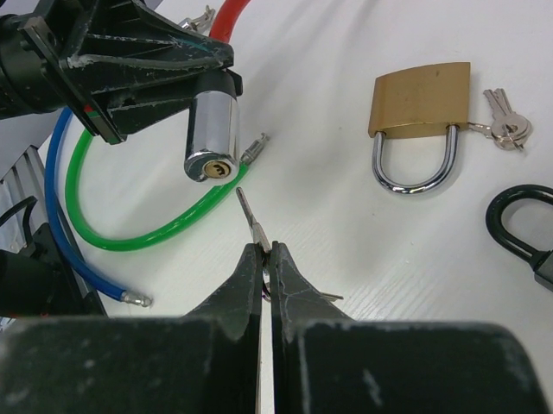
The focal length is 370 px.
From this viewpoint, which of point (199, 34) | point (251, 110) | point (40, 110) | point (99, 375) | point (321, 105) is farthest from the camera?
point (251, 110)

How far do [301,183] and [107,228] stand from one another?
0.234m

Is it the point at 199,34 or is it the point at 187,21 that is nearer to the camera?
the point at 199,34

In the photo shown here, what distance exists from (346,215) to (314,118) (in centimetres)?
10.0

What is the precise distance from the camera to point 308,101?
13.28 inches

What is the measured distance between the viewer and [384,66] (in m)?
0.311

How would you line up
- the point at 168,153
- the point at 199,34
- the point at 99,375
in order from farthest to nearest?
1. the point at 168,153
2. the point at 199,34
3. the point at 99,375

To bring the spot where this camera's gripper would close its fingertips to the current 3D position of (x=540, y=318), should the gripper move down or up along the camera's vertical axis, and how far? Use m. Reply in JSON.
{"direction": "down", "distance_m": 0.041}

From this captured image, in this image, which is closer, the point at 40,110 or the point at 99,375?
the point at 99,375

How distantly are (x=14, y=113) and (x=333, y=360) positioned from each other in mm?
278

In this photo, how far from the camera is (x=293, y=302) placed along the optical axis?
0.282ft

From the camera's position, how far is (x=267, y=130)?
347 millimetres

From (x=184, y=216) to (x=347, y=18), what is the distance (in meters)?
0.244

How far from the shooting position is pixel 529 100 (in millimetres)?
242

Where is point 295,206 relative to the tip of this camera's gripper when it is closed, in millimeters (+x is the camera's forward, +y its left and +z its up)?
(148, -18, 18)

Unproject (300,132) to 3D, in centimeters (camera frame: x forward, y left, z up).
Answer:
(32.6, -2.1, 6.5)

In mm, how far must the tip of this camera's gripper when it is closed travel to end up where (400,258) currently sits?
124

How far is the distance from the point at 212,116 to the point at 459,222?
163 millimetres

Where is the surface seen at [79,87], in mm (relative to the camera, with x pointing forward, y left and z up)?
(195, 104, 63)

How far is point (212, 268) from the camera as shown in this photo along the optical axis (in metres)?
0.312

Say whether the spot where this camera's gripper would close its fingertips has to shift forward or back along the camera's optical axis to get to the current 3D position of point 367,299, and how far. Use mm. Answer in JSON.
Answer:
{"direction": "forward", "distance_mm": 90}

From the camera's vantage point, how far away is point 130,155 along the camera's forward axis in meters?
0.441

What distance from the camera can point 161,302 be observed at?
1.068 feet

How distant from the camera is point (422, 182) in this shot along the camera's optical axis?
0.246 meters

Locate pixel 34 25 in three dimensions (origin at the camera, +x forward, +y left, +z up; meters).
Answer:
(0.175, 0.115, 0.087)

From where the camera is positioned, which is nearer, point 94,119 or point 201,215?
point 94,119

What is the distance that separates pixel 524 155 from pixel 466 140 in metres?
0.035
